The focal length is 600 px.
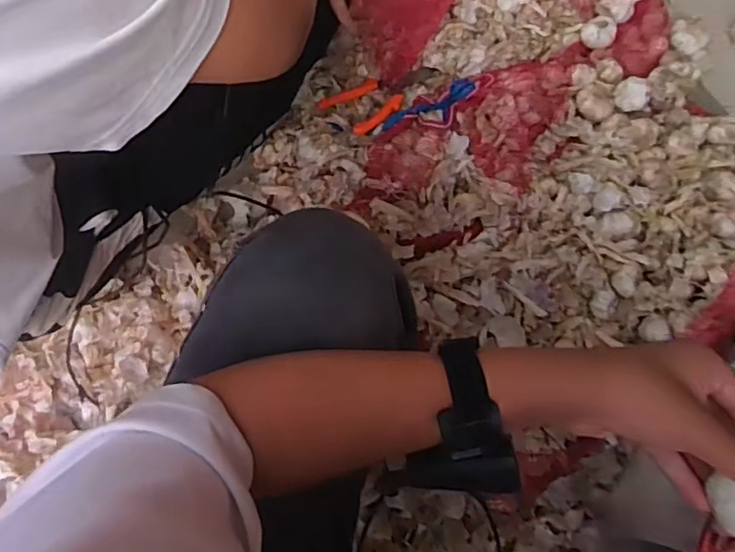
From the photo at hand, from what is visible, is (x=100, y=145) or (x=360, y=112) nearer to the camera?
(x=100, y=145)

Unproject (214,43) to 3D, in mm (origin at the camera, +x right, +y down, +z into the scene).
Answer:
(-84, -128, 309)

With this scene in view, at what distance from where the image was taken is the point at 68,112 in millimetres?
279

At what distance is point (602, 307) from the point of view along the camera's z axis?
903 millimetres

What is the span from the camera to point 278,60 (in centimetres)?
36.1

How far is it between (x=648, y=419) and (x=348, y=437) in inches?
6.77

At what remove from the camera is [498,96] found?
0.907m

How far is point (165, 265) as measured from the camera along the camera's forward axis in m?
0.816

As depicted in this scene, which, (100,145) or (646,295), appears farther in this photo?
(646,295)

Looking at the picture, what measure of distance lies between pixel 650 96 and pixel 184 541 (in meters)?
0.940

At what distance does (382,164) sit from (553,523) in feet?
1.714

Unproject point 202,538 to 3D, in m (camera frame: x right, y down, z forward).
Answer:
(-0.074, 0.114, 0.268)

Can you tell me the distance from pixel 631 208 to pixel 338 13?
51.6 centimetres

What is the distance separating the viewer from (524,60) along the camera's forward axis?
3.182 feet

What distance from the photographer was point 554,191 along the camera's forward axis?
89.8cm

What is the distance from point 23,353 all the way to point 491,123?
29.93 inches

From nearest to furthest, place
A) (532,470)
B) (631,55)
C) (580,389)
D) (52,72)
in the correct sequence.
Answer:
(52,72), (580,389), (532,470), (631,55)

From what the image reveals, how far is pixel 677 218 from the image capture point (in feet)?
3.085

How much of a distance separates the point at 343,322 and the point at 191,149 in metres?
0.303

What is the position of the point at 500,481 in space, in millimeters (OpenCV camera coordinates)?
(83, 131, 420)

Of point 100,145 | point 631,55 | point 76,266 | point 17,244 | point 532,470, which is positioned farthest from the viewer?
point 631,55

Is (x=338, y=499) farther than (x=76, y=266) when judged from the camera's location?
No

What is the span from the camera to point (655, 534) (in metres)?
0.540
